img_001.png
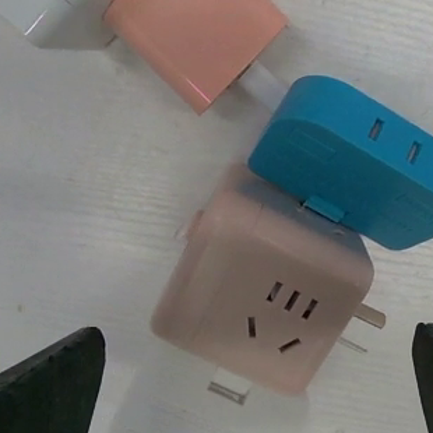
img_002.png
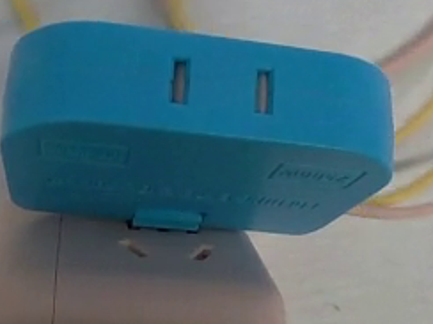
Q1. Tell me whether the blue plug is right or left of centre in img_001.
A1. Right

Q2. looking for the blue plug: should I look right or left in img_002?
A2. Left

